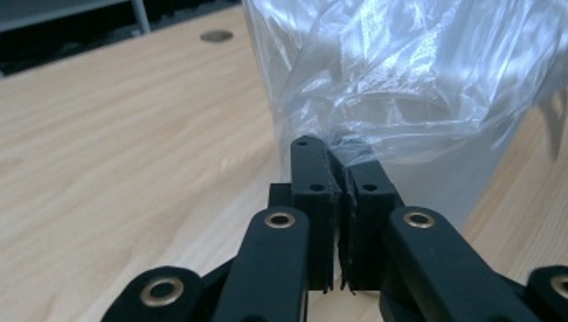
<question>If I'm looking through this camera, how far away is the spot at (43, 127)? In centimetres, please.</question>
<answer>36.6 cm</answer>
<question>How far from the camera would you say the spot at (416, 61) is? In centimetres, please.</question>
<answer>14.0 cm</answer>
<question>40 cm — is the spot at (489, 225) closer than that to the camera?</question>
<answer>Yes</answer>
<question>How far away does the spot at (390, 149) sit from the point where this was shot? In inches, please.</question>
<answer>5.0 in</answer>
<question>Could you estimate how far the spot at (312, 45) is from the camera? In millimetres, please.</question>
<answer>150 mm</answer>
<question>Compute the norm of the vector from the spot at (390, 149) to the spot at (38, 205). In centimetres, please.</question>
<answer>28.0 cm</answer>
